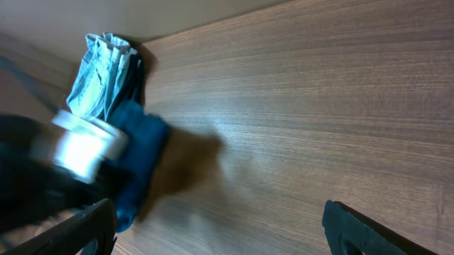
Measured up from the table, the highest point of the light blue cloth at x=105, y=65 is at 8.7 centimeters.
